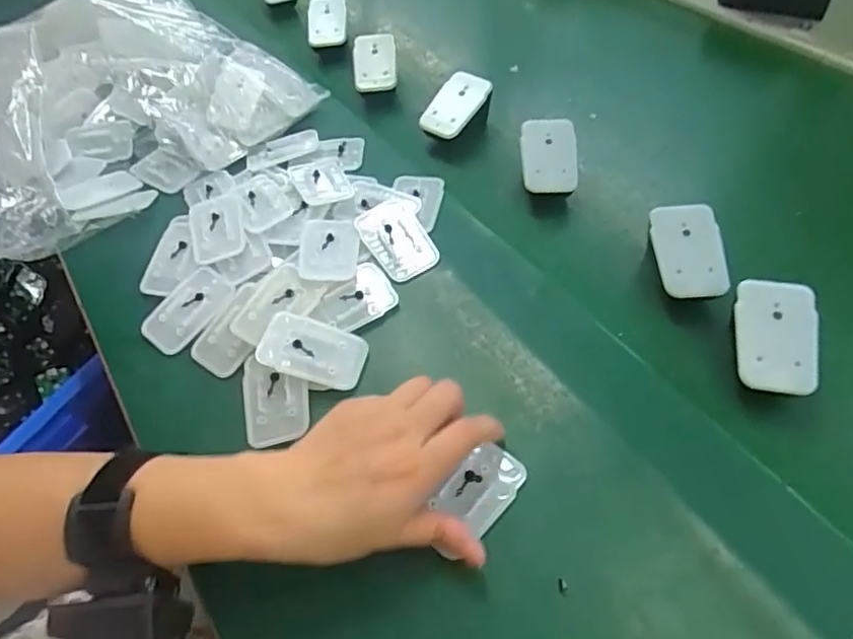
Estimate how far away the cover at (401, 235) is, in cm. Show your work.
Endpoints: (379, 204), (415, 277)
Actual size ≈ 6.5 cm
Apparent size = √((415 - 379)² + (277 - 204)²) = 81 px
Focal length ≈ 590 px
Depth = focal length · actual size / apparent size = 590 · 6.5 / 81 = 47.3 cm
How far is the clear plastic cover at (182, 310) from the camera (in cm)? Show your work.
Endpoints: (221, 275), (152, 345)
Actual size ≈ 7.4 cm
Apparent size = √((221 - 152)² + (345 - 275)²) = 98 px
Depth = focal length · actual size / apparent size = 590 · 7.4 / 98 = 44.6 cm
